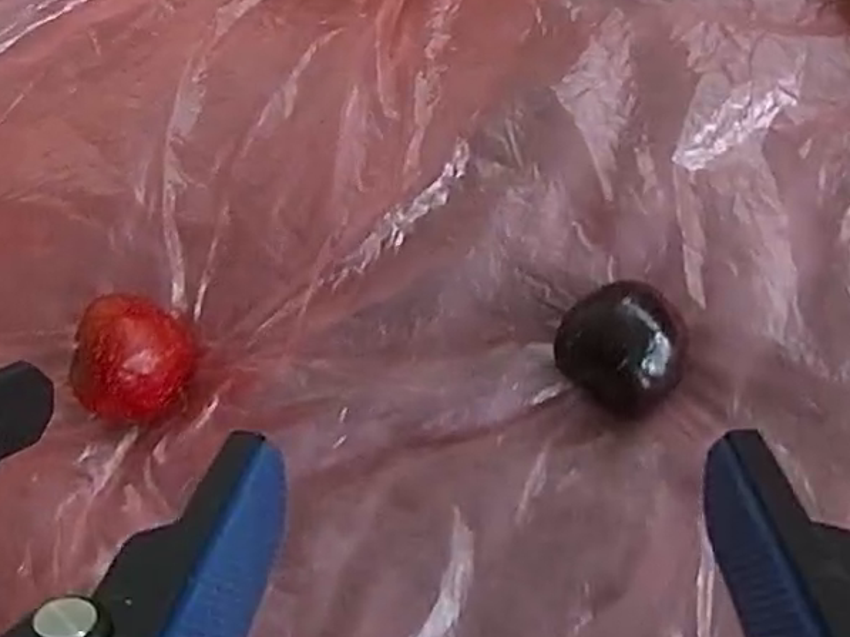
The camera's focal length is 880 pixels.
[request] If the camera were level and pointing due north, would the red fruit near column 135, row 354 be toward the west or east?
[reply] west
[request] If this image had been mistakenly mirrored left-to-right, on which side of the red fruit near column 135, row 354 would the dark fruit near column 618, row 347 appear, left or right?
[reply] left
